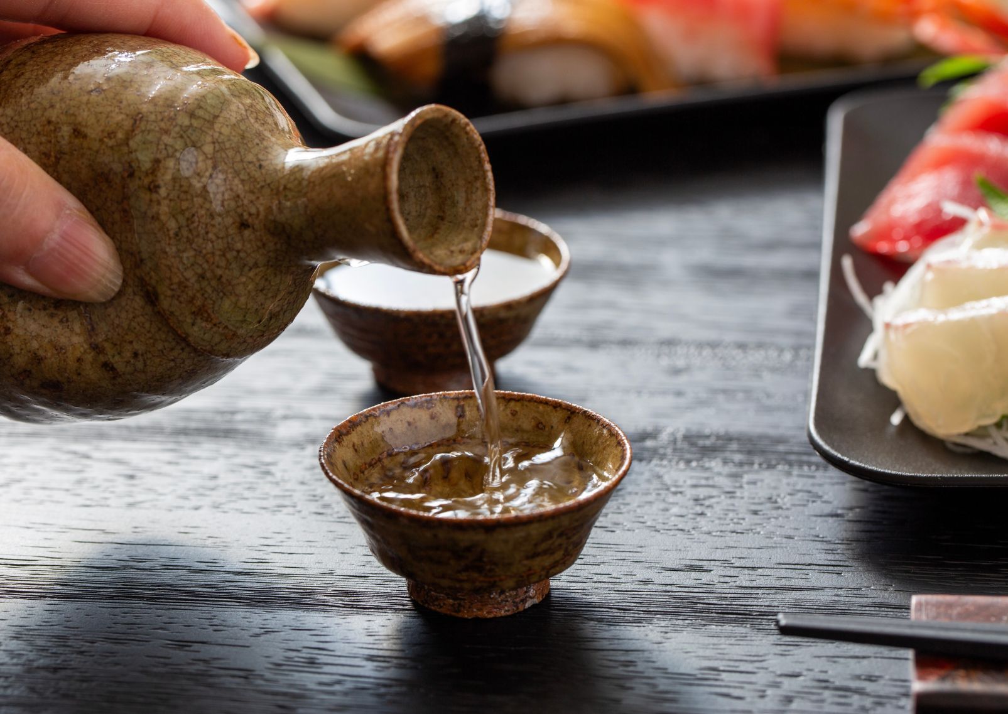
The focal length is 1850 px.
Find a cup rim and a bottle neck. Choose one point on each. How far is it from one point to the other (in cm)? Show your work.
Cup rim: at (479, 519), depth ≈ 34.0 cm
Bottle neck: at (391, 196), depth ≈ 33.4 cm
Gap across the image ≈ 6.1 cm
Depth gap = 34.0 - 33.4 = 0.6 cm
Distance = sqrt(gap across the image^2 + depth gap^2) = sqrt(6.1^2 + 0.6^2) = 6.1 cm
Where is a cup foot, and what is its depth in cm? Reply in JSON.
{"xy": [479, 600], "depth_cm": 36.7}
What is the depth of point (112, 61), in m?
0.363
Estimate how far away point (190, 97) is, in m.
0.356
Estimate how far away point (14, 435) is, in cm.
45.5
